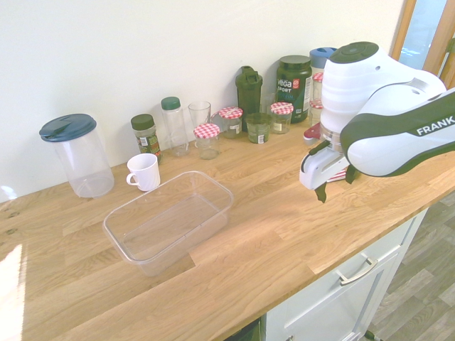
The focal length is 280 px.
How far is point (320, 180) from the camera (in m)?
0.562
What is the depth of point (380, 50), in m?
0.401
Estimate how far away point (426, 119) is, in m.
0.308
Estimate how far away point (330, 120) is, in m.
0.486
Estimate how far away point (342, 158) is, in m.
0.557
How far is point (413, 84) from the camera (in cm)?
38.4
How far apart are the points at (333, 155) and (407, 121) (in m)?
0.210
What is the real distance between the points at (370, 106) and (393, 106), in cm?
3.1
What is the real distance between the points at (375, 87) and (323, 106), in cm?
8.3
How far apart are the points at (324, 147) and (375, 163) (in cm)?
15.8
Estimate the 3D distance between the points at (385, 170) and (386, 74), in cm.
13.9
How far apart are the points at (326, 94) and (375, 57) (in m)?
0.084
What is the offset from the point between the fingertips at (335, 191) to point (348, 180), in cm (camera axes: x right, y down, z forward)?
3.2, -2.5, 0.7
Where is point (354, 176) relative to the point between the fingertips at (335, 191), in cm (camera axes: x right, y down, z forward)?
3.5, -3.6, -2.0
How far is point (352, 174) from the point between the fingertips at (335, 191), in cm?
5.5
